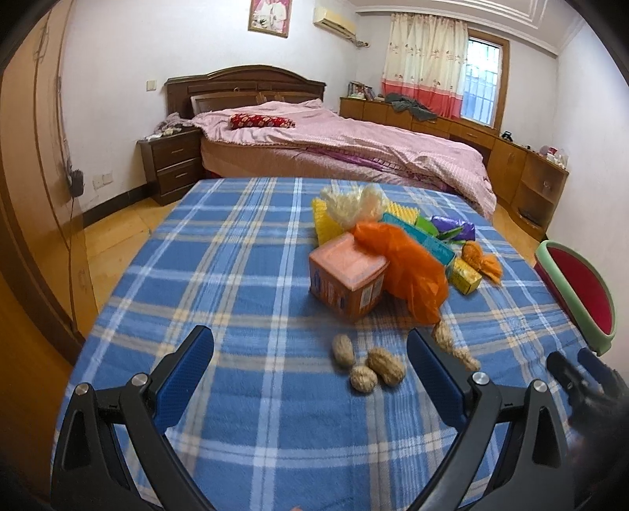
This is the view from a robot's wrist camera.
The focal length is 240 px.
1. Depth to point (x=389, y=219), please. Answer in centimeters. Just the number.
23.5
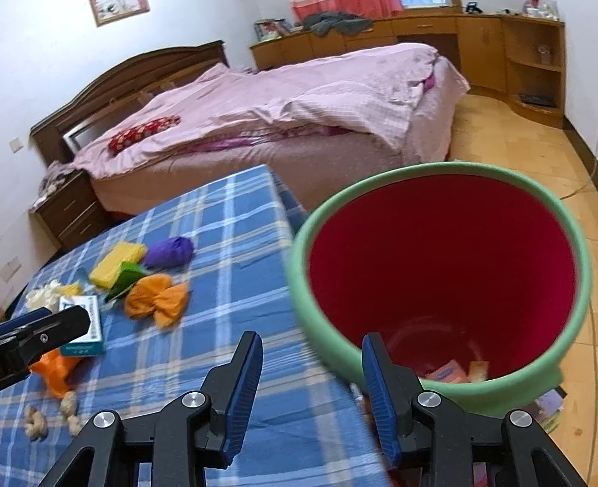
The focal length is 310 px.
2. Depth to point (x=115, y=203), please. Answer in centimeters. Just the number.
161.3
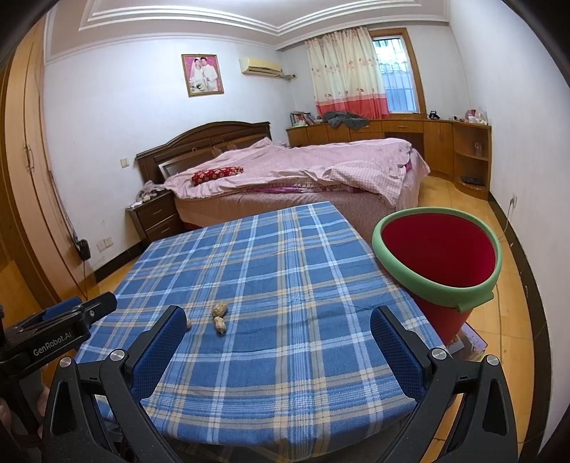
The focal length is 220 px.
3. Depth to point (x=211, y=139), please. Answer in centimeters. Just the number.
240.5
